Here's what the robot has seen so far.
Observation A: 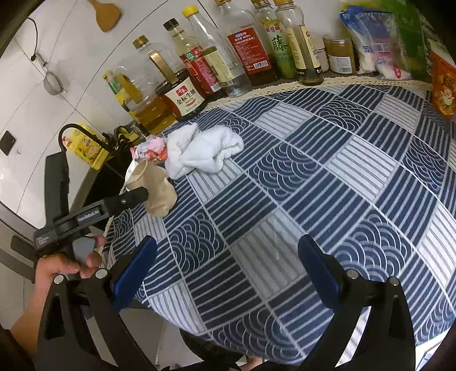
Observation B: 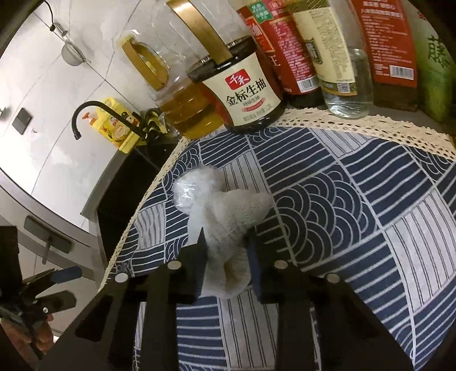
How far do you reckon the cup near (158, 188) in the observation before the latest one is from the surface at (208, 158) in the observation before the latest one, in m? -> 0.091
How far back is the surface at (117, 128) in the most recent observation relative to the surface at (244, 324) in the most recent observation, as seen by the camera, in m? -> 0.459
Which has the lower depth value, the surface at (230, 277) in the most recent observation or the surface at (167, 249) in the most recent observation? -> surface at (230, 277) in the most recent observation
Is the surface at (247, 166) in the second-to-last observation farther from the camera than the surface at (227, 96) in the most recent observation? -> yes
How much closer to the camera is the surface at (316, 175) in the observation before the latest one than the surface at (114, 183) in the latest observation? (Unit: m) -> 0.414
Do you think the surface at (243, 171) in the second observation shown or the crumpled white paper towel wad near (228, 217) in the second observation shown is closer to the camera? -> crumpled white paper towel wad near (228, 217) in the second observation shown
